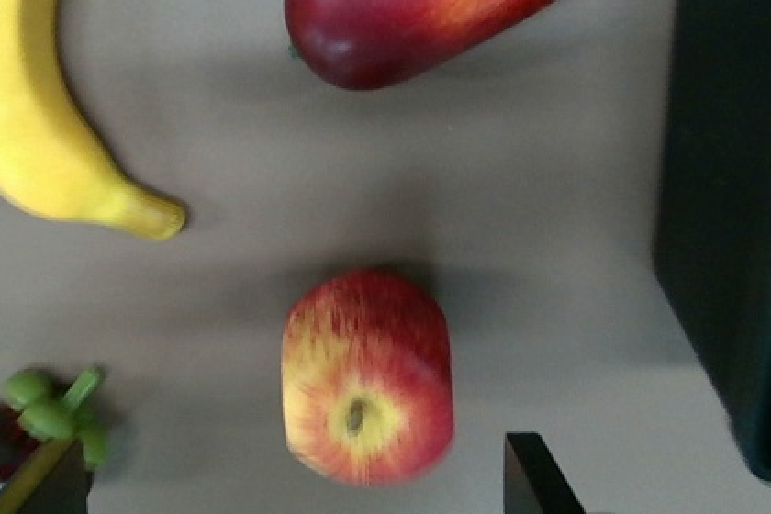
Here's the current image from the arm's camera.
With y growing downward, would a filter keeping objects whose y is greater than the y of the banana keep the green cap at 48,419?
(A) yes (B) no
A
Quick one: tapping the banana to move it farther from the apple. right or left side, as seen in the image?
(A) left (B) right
B
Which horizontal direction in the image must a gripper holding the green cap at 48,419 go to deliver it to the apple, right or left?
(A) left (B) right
B
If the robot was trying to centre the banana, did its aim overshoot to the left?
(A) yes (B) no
B
